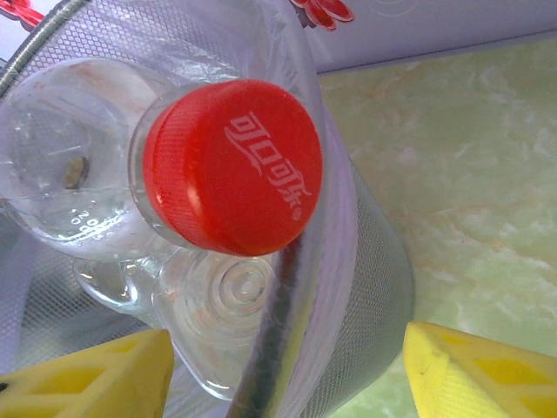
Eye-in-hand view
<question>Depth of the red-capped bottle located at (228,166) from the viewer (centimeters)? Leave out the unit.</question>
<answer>5.2</answer>
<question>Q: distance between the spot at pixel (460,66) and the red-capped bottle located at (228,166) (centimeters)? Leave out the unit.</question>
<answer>38.8</answer>
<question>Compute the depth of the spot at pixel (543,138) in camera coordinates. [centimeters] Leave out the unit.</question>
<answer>29.6</answer>
